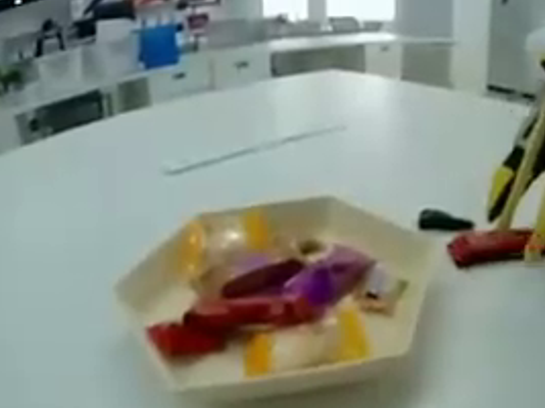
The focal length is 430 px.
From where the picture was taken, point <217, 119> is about 85.8 cm away.
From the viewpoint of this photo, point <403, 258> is 30.4 cm away.
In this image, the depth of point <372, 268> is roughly 29.1 cm.
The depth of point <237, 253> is 31.4 cm.
